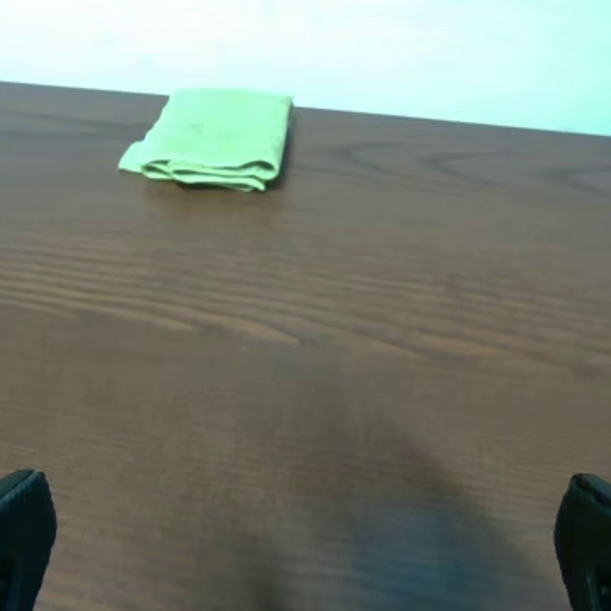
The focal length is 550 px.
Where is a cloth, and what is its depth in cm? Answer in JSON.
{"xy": [213, 143], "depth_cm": 45.6}
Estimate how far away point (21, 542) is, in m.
0.086
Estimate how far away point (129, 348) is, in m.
0.319
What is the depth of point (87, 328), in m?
0.330
